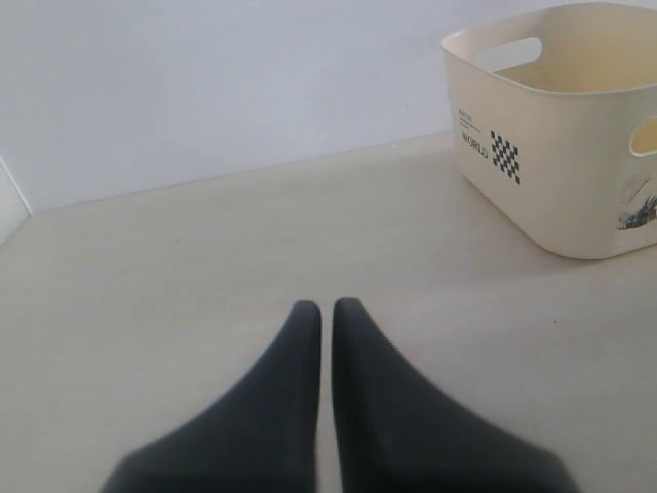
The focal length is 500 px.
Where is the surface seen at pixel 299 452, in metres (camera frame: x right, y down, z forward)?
(-0.003, 0.026, 0.057)

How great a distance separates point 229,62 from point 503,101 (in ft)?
1.19

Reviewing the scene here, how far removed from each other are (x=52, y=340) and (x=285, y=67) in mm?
400

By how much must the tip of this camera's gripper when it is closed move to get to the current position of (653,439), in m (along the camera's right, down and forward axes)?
(0.180, 0.088, 0.164)

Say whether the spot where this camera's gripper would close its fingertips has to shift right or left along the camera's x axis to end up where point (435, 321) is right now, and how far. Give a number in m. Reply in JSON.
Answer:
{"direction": "right", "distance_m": 0.082}

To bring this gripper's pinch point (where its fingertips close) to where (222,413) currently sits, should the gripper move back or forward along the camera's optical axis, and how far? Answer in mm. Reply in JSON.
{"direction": "back", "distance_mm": 47}

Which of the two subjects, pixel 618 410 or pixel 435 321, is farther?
pixel 435 321

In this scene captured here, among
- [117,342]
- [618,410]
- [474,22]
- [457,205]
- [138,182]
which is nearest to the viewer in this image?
[618,410]

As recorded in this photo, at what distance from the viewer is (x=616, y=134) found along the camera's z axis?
334 millimetres

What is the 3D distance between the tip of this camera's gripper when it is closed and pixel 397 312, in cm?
29.6

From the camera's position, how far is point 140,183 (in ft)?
2.36

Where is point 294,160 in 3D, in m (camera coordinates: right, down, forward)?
(-0.045, -0.088, 0.705)

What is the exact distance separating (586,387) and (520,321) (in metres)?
0.07

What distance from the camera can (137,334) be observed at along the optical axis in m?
0.46

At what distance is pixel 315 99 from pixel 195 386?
0.40m

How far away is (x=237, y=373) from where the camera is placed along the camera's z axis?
1.283 feet

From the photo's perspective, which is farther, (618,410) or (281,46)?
(281,46)

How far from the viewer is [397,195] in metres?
0.57

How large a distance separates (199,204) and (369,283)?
301 mm

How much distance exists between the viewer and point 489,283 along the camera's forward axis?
41.5cm

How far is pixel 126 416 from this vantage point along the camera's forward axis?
0.38 metres

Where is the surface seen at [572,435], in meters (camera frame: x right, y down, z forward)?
(0.142, 0.122, 0.295)

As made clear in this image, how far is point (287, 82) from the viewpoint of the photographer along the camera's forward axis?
25.45 inches

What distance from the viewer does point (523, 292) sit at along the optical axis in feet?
1.31

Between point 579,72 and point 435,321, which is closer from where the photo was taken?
point 435,321

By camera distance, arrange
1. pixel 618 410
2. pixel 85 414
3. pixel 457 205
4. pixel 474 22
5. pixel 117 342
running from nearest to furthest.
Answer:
pixel 618 410 < pixel 85 414 < pixel 117 342 < pixel 457 205 < pixel 474 22

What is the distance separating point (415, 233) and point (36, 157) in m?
0.53
